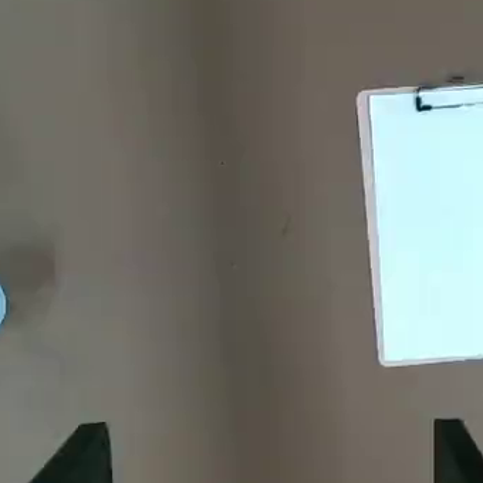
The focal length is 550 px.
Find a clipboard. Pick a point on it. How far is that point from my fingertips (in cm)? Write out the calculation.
Where the fingertips would meet: pixel (277, 423), depth: about 15.6 cm
Clipboard: pixel (469, 222), depth: about 61.5 cm
Ahead = object depth - fingertip depth = 61.5 - 15.6 = 45.9 cm
Right of the fingertips: about 19.0 cm
Down from the fingertips: about -6.5 cm
Total distance = sqrt(ahead^2 + right^2 + down^2) = sqrt(45.9^2 + 19.0^2 + (-6.5)^2) = 50.1 cm
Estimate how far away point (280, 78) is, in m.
0.61
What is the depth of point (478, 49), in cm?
60.3
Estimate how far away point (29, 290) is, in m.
0.62
